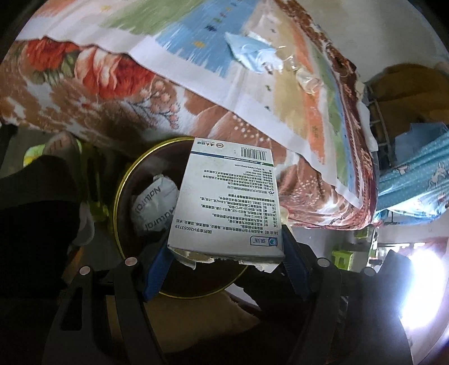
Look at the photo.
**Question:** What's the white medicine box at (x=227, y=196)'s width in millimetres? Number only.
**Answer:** 70

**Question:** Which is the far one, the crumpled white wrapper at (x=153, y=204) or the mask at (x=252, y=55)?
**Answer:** crumpled white wrapper

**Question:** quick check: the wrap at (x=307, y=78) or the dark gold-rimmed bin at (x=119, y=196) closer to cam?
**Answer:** dark gold-rimmed bin

